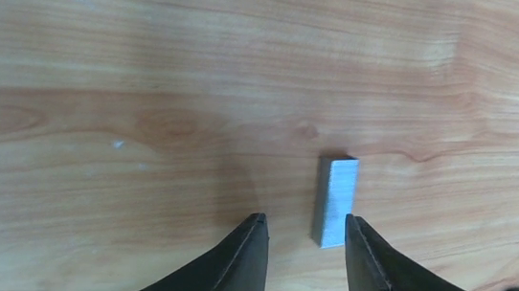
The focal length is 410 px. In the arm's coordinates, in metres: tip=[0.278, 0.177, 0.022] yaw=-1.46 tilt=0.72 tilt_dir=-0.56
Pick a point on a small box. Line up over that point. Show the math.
Small box: pixel (337, 166)
Where the gripper would land: (282, 218)
Error right in the picture ~ 0.021 m
Error up in the picture ~ 0.019 m
Picture right, in the arm's axes = (cos(yaw), sin(yaw)) = (cos(-1.46), sin(-1.46)) = (0.111, -0.994)
Picture up, in the arm's axes = (-sin(yaw), cos(yaw)) = (0.994, 0.111)
Move = error right * picture right + error up * picture up = 0.021 * (0.111, -0.994) + 0.019 * (0.994, 0.111) = (0.021, -0.019) m
New position = tip + move = (0.278, 0.177) + (0.021, -0.019) = (0.299, 0.158) m
Distance to move = sqrt(0.021**2 + (-0.019)**2) = 0.028 m
Lined up to begin with (within 0.02 m)? 0.028 >= 0.02, so no
